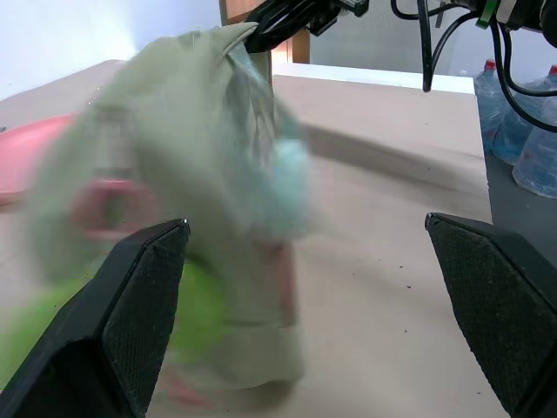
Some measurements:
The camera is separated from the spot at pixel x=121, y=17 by 820 millimetres.
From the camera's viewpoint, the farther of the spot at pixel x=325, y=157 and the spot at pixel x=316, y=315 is the spot at pixel x=325, y=157.
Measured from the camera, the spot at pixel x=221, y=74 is 211 millimetres away.
